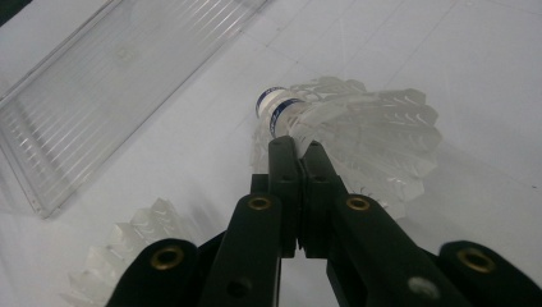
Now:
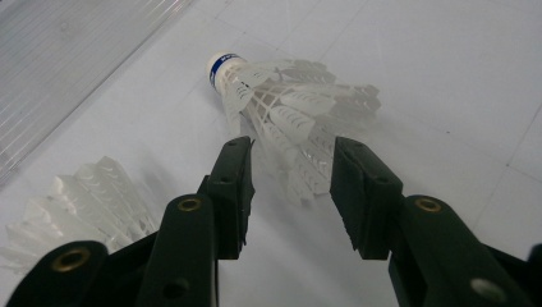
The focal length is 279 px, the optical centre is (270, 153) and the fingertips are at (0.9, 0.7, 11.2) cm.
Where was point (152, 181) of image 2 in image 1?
[200, 215]
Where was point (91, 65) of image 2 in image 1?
[145, 92]
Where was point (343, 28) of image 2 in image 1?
[405, 60]
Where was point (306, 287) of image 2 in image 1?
out of view
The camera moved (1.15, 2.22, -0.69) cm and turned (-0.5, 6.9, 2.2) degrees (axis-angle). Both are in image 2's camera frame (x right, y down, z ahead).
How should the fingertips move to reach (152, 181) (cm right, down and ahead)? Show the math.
Same point in image 1: (200, 215)
Lens distortion: small
Corrected for the turn = (200, 215) rotated by (0.5, -6.9, -2.2) degrees = (166, 218)
Shift in y = 218 − 181 = 37 px
Pixels from centre = 218 − 153 = 65 px
Depth = (focal length × move down − pixels from centre × move ahead) / shift = (279 × 2.22 − 65 × (-0.69)) / 37 = (619.38 − (-44.85)) / 37 = 664.23 / 37 = 18.0 cm
Right of the camera = (x − centre x) × depth / focal length = (152 − 270) × 18.0 / 279 = -7.6 cm
Down from the camera = (y − centre y) × depth / focal length = (181 − 153) × 18.0 / 279 = 1.8 cm
From the fingertips = (right, down, depth) − fingertips = (-7.6, 1.8, 18.0) − (0.9, 0.7, 11.2) = (-8.5, 1.1, 6.8) cm
Is that point where the fingertips would close? no
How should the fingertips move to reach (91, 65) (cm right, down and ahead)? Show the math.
Same point in image 1: (145, 92)
Lens distortion: small
Corrected for the turn = (145, 92) rotated by (0.5, -6.9, -2.2) degrees = (99, 91)
Shift in y = 91 − 65 = 26 px
Pixels from centre = 91 − 153 = -62 px
Depth = (focal length × move down − pixels from centre × move ahead) / shift = (279 × 2.22 − (-62) × (-0.69)) / 26 = (619.38 − 42.78) / 26 = 576.6 / 26 = 22.2 cm
Right of the camera ≈ -14.4 cm
Down from the camera ≈ -7.0 cm
From the fingertips = (right, down, depth) − fingertips = (-14.4, -7.0, 22.2) − (0.9, 0.7, 11.2) = (-15.3, -7.7, 11.0) cm
Is that point where the fingertips would close? no
